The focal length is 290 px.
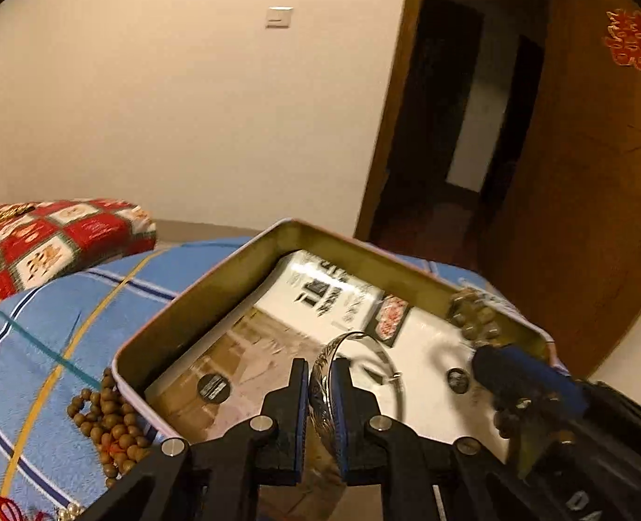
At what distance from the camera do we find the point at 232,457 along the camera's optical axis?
5.7cm

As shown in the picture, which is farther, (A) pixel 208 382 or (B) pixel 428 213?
(B) pixel 428 213

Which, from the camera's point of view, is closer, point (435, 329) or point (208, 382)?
point (208, 382)

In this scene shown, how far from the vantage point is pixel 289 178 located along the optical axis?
114.2 cm

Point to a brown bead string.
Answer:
[107,423]

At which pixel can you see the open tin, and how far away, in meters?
(201, 298), 0.143 meters

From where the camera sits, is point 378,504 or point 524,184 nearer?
point 378,504

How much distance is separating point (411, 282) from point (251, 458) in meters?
0.141

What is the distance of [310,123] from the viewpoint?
3.320 ft

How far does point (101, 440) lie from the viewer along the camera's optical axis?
81 mm

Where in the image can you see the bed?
[56, 307]

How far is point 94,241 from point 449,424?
1.290 ft

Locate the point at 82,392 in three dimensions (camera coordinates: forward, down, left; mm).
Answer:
(95, 61, 120)

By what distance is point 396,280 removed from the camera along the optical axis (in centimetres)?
17.8

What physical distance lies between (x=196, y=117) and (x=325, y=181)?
1.960 ft

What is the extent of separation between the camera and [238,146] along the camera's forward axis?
1061 millimetres

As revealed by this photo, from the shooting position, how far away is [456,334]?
0.171 metres

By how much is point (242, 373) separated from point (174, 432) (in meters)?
0.068

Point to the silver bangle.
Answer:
(360, 345)

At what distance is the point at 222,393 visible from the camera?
0.133 meters

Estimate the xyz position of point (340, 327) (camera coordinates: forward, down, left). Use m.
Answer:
(0.178, 0.042, -0.013)
